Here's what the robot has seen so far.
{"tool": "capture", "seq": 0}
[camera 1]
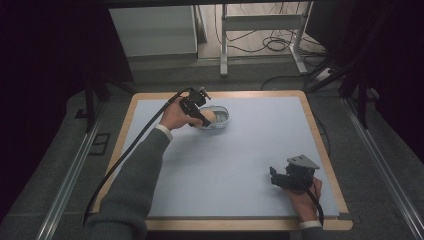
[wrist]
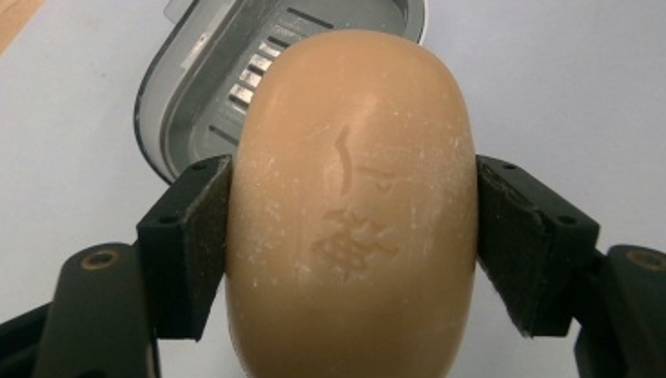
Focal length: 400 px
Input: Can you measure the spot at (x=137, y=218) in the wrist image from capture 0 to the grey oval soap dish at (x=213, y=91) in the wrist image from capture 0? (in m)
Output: roughly 0.085 m
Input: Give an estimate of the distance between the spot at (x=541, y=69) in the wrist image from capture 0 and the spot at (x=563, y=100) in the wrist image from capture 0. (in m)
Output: That's roughly 0.019 m.
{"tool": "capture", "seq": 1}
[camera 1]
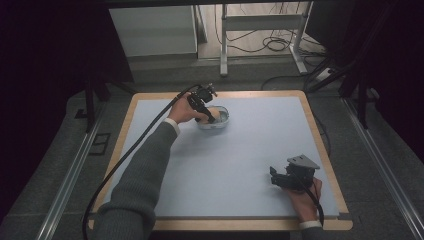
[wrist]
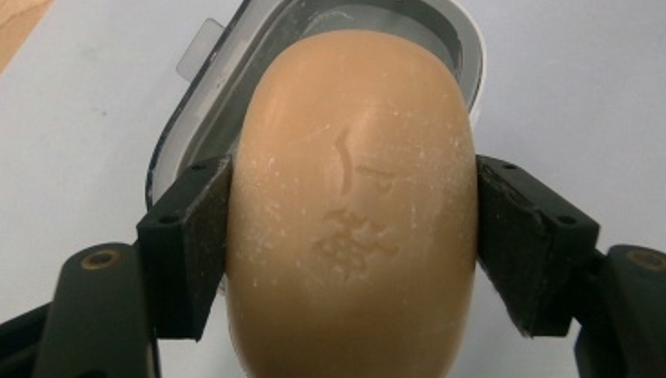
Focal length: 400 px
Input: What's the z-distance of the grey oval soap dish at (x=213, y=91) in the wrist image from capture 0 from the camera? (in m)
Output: Estimated at 0.164 m.
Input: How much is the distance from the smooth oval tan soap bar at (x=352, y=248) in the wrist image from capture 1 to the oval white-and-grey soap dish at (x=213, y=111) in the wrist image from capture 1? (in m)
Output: About 0.073 m apart.
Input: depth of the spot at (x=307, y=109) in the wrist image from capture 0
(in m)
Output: The depth is 0.081 m.
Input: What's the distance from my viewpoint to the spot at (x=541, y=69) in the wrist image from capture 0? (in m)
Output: 0.205 m.
